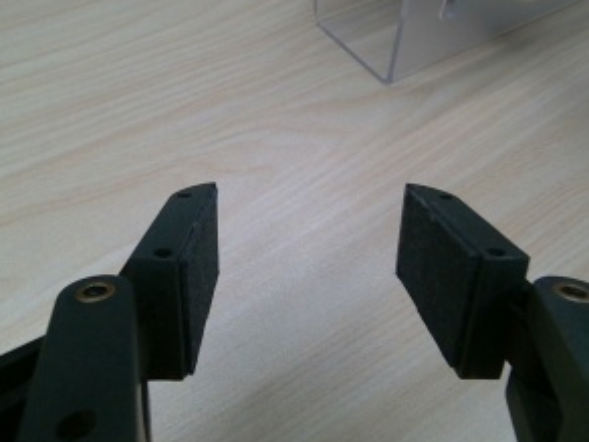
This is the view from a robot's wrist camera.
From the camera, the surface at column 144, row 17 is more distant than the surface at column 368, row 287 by 4 inches.
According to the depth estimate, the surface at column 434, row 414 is 5 inches from the camera.
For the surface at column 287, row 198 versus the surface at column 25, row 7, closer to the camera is the surface at column 287, row 198.
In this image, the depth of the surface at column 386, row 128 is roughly 8 inches.
